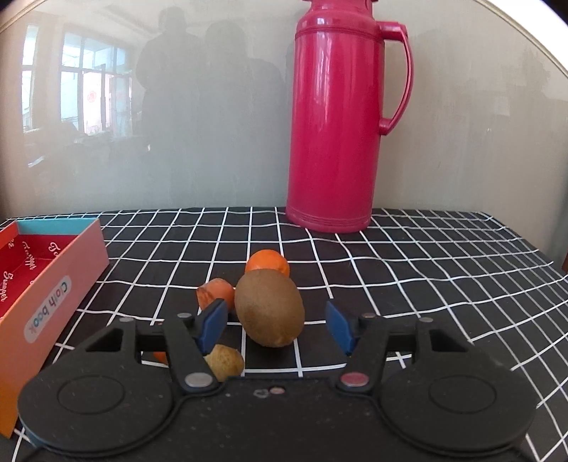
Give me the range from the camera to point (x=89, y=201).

About 0.430 m.

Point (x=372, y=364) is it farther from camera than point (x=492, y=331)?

No.

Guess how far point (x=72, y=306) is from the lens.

About 0.181 m.

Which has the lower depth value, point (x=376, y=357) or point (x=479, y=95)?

Point (x=376, y=357).

